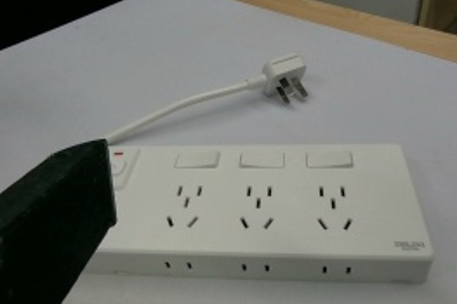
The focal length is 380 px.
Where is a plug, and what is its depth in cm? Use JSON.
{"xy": [284, 79], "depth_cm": 32.7}
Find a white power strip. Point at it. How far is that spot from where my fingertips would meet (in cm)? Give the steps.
Where the fingertips would meet: pixel (286, 148), depth ≈ 11.2 cm
White power strip: pixel (258, 209), depth ≈ 22.1 cm
Forward = object depth − fingertip depth = 22.1 − 11.2 = 10.9 cm
Right of the fingertips ≈ -0.8 cm
Down from the fingertips ≈ 4.2 cm
Total distance = √(forward² + right² + down²) = √(10.9² + (-0.8)² + 4.2²) = 11.7 cm
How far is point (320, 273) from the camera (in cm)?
20.5
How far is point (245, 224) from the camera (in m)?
0.214
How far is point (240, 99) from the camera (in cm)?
34.8
